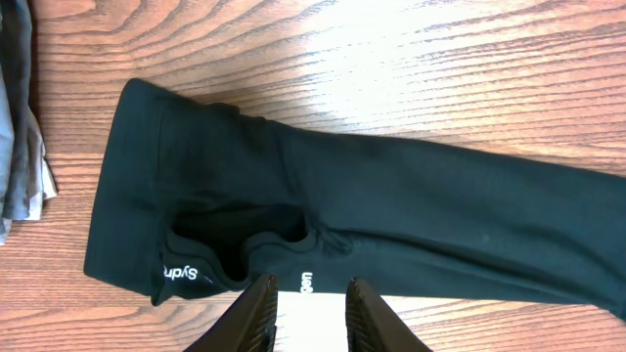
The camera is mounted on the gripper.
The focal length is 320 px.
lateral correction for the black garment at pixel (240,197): Left
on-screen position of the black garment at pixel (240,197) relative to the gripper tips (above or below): Above
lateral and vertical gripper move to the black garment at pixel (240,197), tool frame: 6.3 centimeters left / 6.3 centimeters down
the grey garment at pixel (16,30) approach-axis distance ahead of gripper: 17.7 centimeters
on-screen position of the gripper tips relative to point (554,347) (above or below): Above
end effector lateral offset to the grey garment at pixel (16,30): 21.3 centimeters left
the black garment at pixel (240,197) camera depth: 27.2 centimeters
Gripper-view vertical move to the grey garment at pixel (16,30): Up
